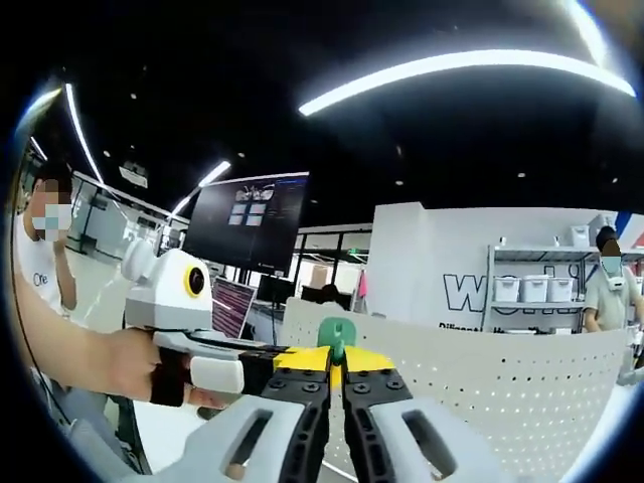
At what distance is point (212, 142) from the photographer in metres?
2.565

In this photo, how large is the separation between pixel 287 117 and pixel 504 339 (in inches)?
102.07

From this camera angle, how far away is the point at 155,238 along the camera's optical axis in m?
4.489

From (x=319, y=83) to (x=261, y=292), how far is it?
263.8cm

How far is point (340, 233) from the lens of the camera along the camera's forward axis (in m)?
4.470

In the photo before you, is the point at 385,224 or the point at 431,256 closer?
the point at 431,256

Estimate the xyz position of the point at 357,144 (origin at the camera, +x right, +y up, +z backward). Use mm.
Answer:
(281, 1239, -2338)

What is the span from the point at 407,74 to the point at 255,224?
1.352 m

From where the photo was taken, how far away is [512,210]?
209.0 cm

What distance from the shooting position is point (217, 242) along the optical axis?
28.88 inches

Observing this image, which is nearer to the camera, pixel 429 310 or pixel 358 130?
pixel 358 130

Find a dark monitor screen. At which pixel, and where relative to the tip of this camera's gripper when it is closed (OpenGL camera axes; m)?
(246, 220), offset (-0.325, 0.150, -0.581)

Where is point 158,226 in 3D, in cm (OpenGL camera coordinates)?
(-522.5, 61.6, -470.9)

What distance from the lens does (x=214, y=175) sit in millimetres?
2862

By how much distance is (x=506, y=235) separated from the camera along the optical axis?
2.089 metres

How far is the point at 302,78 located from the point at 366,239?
3044 millimetres

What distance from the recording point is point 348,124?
2.067 metres

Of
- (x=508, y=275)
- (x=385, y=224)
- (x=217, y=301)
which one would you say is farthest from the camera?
(x=385, y=224)
